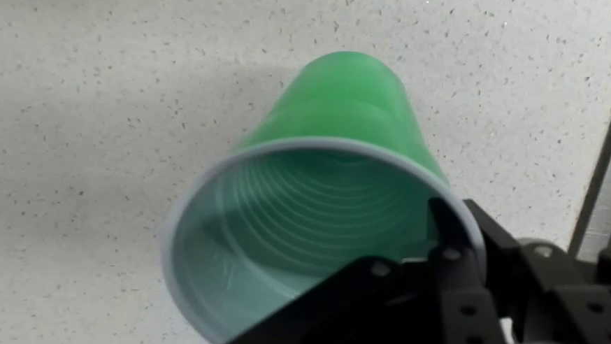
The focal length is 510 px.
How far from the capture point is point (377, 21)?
307 millimetres

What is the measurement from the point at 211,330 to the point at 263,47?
204 mm

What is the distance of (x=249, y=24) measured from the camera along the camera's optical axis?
314mm

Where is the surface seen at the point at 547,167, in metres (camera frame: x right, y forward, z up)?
(0.164, 0.333, 0.003)

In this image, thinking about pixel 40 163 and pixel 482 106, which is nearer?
pixel 482 106

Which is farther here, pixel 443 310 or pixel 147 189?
pixel 147 189

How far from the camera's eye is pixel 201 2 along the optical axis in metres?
0.311

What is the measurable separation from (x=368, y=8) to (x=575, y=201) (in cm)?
19.4

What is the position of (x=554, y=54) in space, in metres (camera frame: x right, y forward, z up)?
(0.154, 0.305, 0.073)

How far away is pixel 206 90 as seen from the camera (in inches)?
13.06

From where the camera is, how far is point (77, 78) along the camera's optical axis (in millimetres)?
336

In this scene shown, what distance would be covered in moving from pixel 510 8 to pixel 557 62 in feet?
0.152

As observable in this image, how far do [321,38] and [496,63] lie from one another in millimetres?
109

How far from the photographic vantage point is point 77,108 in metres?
0.343

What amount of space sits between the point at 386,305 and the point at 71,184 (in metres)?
0.303

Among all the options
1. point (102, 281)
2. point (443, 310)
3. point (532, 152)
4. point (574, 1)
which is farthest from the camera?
point (102, 281)

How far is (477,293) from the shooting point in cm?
9.9

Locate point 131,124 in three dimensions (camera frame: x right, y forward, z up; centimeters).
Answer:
(-11.1, 34.5, 3.0)

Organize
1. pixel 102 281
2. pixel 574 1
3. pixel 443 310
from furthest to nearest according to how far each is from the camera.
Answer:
pixel 102 281 > pixel 574 1 > pixel 443 310

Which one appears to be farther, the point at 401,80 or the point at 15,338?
the point at 15,338

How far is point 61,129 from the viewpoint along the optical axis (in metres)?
0.350

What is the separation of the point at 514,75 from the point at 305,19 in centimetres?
13.4

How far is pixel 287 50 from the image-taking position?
318 millimetres
